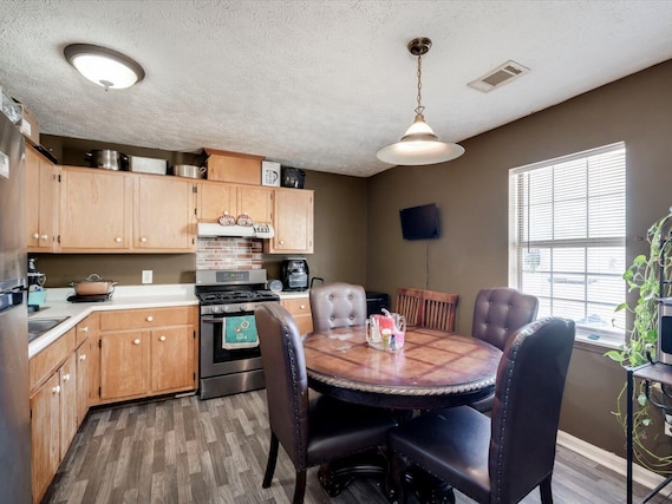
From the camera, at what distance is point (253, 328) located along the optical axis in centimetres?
335

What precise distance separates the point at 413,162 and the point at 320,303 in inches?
52.1

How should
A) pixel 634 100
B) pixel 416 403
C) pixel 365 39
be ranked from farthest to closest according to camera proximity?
pixel 634 100
pixel 365 39
pixel 416 403

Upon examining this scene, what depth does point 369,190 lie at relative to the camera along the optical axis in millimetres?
4865

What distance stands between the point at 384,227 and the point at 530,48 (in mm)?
2836

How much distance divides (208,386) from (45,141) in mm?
2803

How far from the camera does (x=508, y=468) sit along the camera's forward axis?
119cm

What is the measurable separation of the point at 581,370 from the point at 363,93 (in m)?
2.45

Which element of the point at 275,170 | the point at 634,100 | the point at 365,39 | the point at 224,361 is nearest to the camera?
the point at 365,39

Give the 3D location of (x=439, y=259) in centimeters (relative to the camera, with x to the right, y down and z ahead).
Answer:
(110, 8, 353)

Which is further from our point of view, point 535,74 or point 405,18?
point 535,74

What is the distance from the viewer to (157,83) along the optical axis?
2.21 metres

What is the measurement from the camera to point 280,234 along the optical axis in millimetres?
3941

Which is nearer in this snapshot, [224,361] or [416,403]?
[416,403]

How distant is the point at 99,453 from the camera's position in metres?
2.26

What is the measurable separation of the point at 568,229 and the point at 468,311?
43.9 inches

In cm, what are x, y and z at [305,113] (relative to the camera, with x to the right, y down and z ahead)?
(-25, -112, 269)

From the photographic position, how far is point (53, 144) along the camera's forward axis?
3.22 m

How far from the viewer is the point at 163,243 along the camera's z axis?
3.39 metres

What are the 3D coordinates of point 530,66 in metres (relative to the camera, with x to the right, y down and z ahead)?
(1.16, -1.11, 1.98)

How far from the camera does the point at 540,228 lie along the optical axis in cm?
268

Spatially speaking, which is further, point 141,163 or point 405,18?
point 141,163

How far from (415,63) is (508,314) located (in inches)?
68.5
